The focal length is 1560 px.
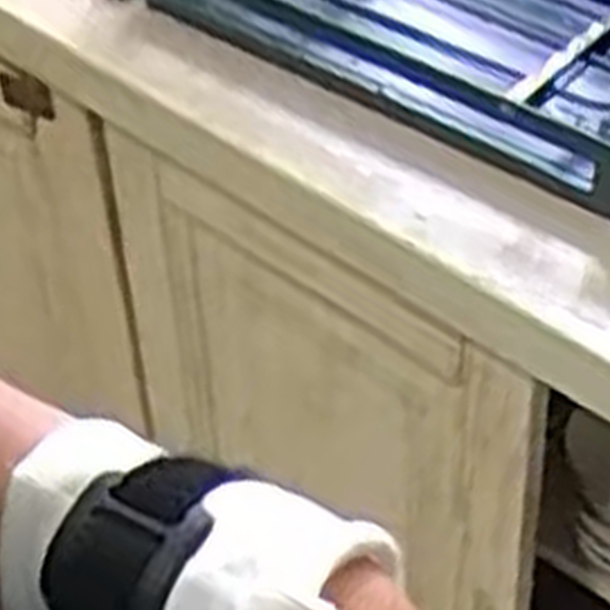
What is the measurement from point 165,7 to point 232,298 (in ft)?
0.727

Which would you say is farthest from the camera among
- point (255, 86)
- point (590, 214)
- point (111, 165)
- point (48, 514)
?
point (111, 165)

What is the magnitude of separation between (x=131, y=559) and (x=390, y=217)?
64.2cm

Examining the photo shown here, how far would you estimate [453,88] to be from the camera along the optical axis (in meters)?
0.962

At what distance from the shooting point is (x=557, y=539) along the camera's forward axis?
1186mm

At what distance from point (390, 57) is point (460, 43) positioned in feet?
0.287

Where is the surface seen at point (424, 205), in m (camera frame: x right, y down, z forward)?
(0.077, -0.064, 0.999)

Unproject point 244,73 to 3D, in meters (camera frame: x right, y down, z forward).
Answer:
(-0.042, -0.163, 1.097)

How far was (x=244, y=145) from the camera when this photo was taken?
1.035 meters

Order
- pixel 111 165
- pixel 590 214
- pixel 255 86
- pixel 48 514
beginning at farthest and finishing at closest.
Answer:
1. pixel 111 165
2. pixel 255 86
3. pixel 590 214
4. pixel 48 514

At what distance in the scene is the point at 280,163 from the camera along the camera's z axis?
1.021 m

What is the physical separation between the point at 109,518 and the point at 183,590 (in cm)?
2.8

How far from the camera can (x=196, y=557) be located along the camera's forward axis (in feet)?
1.200

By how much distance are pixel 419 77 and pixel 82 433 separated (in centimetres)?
60.8

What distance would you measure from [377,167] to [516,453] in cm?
21.2

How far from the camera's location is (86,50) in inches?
44.82

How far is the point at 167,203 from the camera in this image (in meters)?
1.173

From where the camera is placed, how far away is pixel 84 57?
3.714ft

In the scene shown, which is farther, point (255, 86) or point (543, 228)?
point (255, 86)

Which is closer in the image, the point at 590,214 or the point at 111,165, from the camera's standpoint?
the point at 590,214

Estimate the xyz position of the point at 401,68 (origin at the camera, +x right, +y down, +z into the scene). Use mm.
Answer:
(61, -150, 984)

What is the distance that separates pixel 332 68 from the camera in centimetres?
103.9

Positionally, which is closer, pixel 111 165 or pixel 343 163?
pixel 343 163
